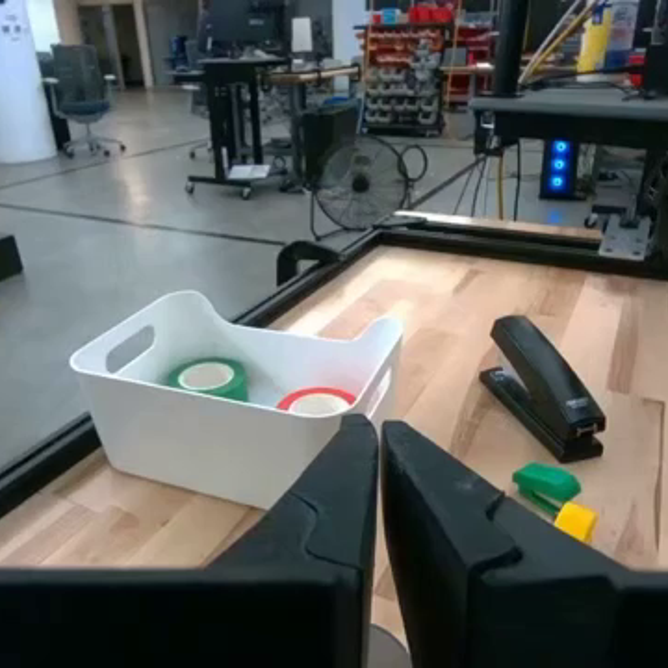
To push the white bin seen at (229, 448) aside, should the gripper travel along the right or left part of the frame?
left
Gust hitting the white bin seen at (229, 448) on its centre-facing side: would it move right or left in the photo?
left
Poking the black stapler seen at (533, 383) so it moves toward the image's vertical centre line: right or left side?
right
